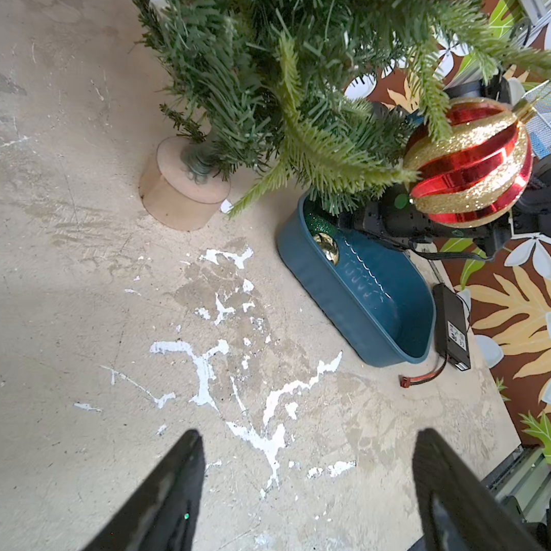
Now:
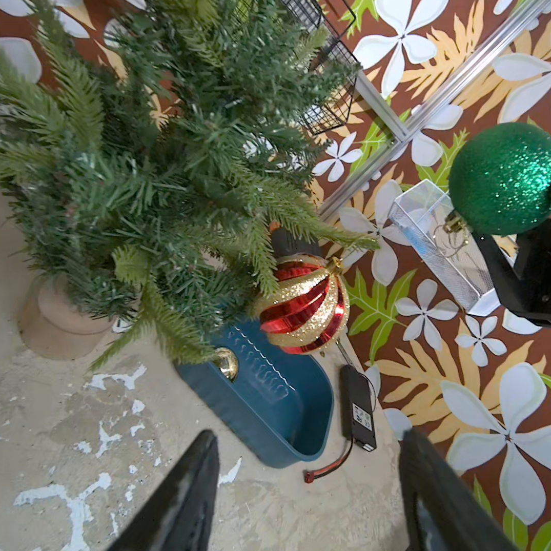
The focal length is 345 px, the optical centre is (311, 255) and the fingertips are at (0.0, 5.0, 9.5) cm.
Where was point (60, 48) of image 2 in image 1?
out of view
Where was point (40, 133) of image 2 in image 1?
out of view
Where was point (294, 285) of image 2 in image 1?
[473, 131]
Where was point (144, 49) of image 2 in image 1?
out of view
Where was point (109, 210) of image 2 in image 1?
out of view
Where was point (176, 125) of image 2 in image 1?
out of view
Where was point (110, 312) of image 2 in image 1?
[247, 155]
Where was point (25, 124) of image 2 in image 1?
out of view
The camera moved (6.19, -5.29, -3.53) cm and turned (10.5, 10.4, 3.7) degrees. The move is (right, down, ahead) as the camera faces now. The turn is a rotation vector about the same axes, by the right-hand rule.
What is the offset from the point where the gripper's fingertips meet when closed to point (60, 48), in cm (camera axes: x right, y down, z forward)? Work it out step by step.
In image 1: out of view, so can't triangulate
Depth ≈ 21.5 cm
Right of the camera ≈ -15.7 cm
Down from the camera ≈ -12.2 cm
Offset = (right, down, depth) − fingertips = (-15.7, -12.2, 21.5) − (0.0, 5.0, 9.5) = (-15.7, -17.2, 12.0) cm
Is that point where the fingertips would close? no
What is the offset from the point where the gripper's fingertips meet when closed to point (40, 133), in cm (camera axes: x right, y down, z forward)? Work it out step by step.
In image 1: out of view, so can't triangulate
Depth ≈ 21.1 cm
Right of the camera ≈ -16.7 cm
Down from the camera ≈ -7.1 cm
Offset = (right, down, depth) − fingertips = (-16.7, -7.1, 21.1) − (0.0, 5.0, 9.5) = (-16.7, -12.1, 11.6) cm
Is that point where the fingertips would close? no
